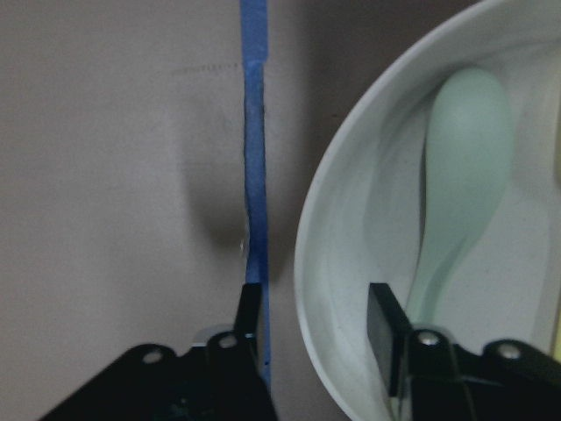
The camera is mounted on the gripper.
Q: Please report the distance between the lens and the spot at x=298, y=51. Measure in mm. Leave out the unit.
A: 156
Q: Please report the distance between the lens and the spot at x=412, y=43. Measure in mm. Leave out the unit.
A: 156
Q: Please report the distance between the lens and the spot at x=189, y=164. Measure in mm. Leave out the unit.
A: 167
Q: Please report the distance between the lens and the spot at x=494, y=252. Measure in mm. Leave out the unit.
A: 181
Q: Please report the distance between the lens and the spot at x=188, y=377. Measure in mm. Leave out the unit.
A: 104
Q: Please report the distance between the lens and the spot at x=161, y=377. Measure in mm. Leave out the unit.
A: 99
Q: depth of the spot at x=488, y=227
Measure in mm. Leave out the unit.
A: 177
